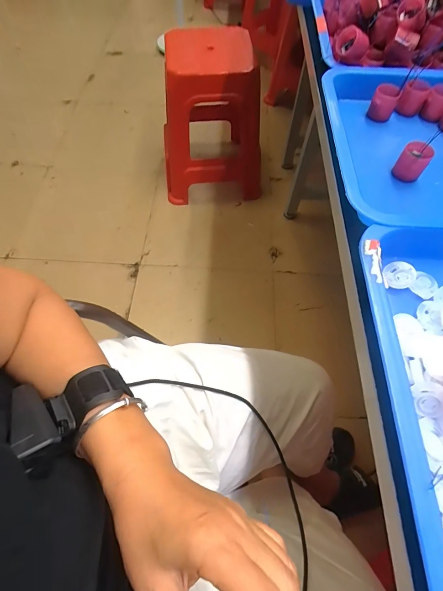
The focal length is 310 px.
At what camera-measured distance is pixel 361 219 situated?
30.9 cm

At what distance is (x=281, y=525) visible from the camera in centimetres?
46.0

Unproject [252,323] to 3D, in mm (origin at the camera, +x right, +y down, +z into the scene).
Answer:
(111, 99, 1118)

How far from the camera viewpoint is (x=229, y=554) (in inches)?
6.81

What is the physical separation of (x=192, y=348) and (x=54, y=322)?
258mm

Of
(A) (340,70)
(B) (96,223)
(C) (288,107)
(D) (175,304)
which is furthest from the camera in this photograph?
(C) (288,107)

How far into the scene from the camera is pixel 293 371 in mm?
500

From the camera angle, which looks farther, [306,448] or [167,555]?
[306,448]

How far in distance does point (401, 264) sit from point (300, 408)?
28.9 centimetres

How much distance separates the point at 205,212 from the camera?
4.835 ft

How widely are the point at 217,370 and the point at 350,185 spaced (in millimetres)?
308

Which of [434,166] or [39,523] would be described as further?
[434,166]

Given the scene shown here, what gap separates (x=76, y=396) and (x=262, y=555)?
17.1cm

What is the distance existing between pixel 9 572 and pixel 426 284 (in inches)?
14.24

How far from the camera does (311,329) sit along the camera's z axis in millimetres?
1080

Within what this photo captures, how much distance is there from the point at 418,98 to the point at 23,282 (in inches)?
19.80

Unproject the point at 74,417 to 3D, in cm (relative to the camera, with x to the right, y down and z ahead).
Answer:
(-11.4, 9.5, 24.1)

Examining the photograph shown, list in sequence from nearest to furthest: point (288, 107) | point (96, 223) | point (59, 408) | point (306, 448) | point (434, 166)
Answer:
point (59, 408), point (434, 166), point (306, 448), point (96, 223), point (288, 107)

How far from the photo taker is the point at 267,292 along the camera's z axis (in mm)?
1171

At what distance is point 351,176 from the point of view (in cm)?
30.9

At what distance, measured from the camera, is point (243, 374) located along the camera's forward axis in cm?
47.8

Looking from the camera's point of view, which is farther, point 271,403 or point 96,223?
point 96,223

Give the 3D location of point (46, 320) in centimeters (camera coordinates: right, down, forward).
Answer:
(-16.3, 2.4, 28.9)
